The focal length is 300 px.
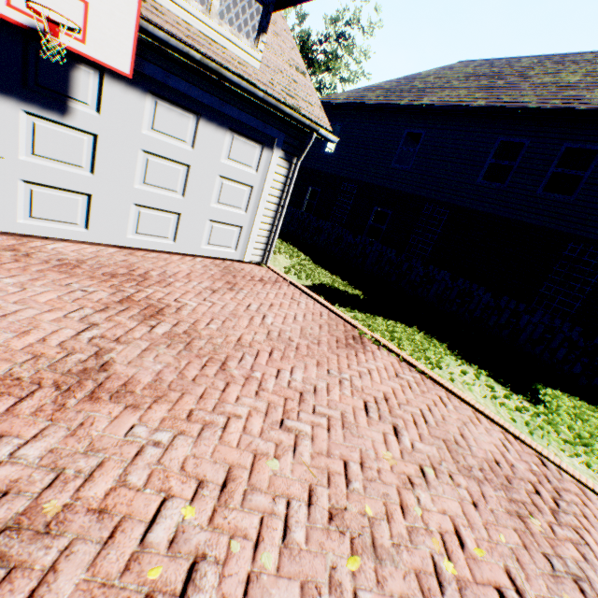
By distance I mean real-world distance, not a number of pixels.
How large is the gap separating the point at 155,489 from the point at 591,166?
43.5 feet

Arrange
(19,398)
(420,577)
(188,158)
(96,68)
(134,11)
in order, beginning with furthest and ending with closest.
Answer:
(188,158) > (96,68) > (134,11) > (19,398) > (420,577)

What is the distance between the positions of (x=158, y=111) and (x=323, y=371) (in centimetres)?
505

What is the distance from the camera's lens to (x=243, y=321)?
15.3ft

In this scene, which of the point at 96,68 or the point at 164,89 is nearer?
the point at 96,68

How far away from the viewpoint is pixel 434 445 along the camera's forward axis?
137 inches

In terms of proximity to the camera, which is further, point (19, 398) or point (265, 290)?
point (265, 290)

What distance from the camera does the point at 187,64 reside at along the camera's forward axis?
4895 millimetres

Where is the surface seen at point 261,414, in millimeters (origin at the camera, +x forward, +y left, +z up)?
(2988, 378, -1153)

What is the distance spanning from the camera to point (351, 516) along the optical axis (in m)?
2.32

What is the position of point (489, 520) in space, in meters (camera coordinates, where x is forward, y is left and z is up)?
(2.74, -1.74, -2.03)

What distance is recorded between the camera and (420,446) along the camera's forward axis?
133 inches

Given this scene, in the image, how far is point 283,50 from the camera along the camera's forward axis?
7.21 metres

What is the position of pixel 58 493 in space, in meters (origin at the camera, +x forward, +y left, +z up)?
(1.81, 1.46, -1.18)

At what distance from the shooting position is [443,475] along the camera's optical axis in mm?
3078

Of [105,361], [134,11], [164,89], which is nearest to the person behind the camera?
[105,361]

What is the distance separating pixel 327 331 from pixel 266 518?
3557 mm

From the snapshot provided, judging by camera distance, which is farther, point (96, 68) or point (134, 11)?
point (96, 68)

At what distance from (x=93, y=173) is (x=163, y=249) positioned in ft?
5.69

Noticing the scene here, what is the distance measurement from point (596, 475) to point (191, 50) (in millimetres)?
8441

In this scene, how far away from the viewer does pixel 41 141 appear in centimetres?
434

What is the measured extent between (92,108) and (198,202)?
213 cm

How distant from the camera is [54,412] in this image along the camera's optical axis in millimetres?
2275
